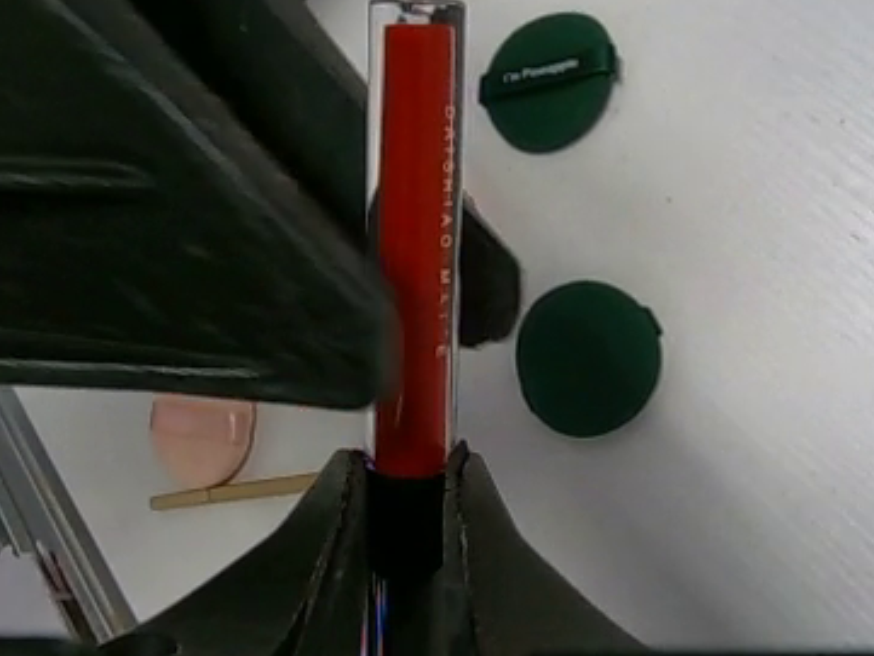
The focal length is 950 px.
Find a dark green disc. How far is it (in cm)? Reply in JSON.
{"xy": [589, 342], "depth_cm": 32.2}
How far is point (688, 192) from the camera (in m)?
0.31
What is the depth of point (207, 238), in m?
0.11
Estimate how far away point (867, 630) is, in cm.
26.7
